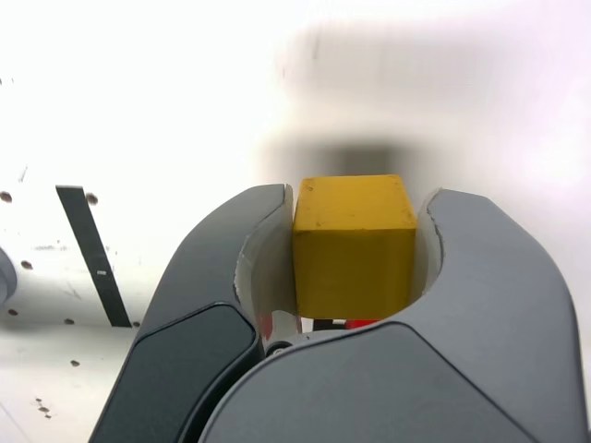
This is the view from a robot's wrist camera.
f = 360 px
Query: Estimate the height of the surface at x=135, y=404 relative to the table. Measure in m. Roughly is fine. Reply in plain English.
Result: It's 0.19 m up.
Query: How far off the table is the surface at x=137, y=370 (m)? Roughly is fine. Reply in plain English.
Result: Its height is 0.18 m.
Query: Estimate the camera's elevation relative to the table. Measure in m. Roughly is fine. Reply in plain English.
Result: The camera is at 0.22 m.
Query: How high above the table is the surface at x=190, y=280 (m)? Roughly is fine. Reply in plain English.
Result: Its height is 0.16 m.
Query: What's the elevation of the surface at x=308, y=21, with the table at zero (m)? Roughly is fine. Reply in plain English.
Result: It's 0.00 m up.
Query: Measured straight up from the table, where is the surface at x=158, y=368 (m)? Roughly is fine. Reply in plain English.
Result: Its height is 0.18 m.
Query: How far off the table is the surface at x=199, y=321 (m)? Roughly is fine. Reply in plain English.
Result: It's 0.17 m up.
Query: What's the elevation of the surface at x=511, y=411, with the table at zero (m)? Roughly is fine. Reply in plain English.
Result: Its height is 0.19 m.
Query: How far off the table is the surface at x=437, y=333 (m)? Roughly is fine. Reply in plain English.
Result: Its height is 0.18 m.
